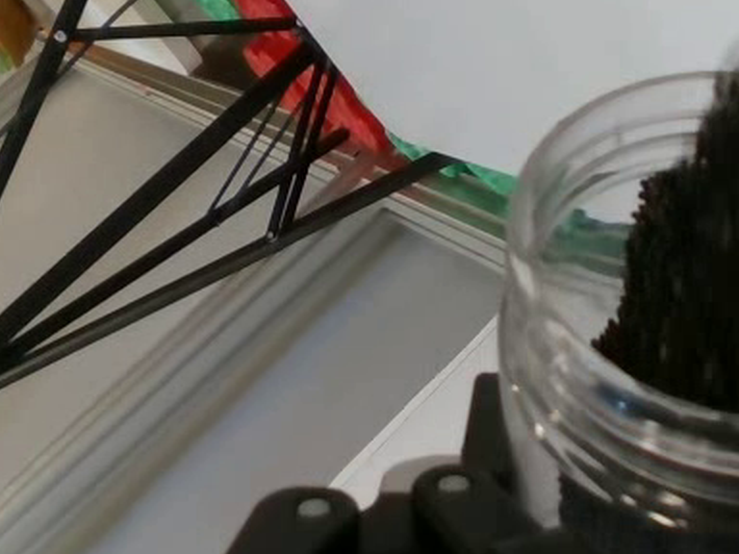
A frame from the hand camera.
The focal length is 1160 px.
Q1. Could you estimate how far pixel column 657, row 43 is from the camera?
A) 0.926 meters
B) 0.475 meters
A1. B

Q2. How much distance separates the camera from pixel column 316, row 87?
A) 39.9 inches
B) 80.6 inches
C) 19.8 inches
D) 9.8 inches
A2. A

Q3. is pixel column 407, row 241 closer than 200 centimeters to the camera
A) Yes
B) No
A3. A

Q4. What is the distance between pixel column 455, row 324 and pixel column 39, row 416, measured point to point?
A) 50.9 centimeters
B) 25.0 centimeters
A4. A

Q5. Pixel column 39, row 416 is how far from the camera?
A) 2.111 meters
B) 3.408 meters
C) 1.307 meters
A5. C

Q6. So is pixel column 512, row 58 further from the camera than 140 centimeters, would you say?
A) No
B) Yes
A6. A

